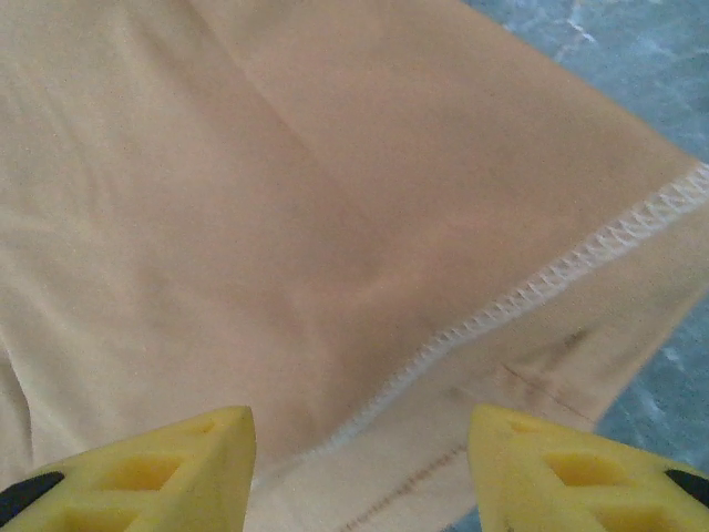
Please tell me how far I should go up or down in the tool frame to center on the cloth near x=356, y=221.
up by 3 centimeters
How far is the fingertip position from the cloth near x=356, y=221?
5 centimeters
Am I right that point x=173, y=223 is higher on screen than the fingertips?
yes
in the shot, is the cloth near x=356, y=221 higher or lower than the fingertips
higher
